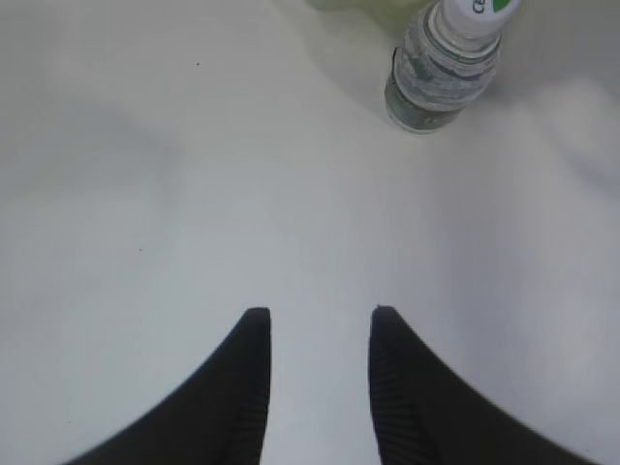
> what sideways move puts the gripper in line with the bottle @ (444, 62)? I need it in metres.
0.067 metres right
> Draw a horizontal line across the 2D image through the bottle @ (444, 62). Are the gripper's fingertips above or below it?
Below
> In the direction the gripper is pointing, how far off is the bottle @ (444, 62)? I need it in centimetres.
Approximately 16.9 centimetres
